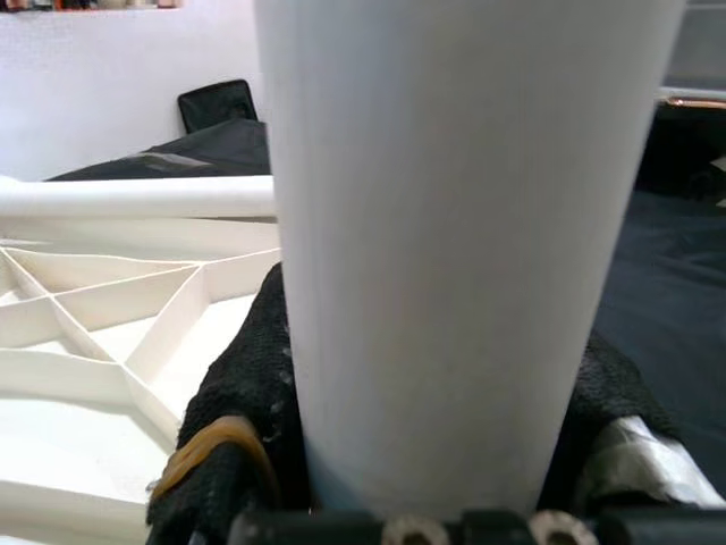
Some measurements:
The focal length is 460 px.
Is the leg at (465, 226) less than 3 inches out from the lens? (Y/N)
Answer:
Y
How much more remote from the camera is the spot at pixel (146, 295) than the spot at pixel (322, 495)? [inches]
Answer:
approx. 9.0 inches
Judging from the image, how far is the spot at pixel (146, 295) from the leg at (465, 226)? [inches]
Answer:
approx. 11.1 inches
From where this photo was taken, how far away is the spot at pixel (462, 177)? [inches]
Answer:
approx. 1.8 inches
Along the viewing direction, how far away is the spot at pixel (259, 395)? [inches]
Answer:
approx. 2.2 inches
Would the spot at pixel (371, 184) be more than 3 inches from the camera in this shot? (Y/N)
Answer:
N
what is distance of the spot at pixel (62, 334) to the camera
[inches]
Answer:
approx. 10.7 inches
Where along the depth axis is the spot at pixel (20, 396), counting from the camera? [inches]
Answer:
approx. 8.9 inches
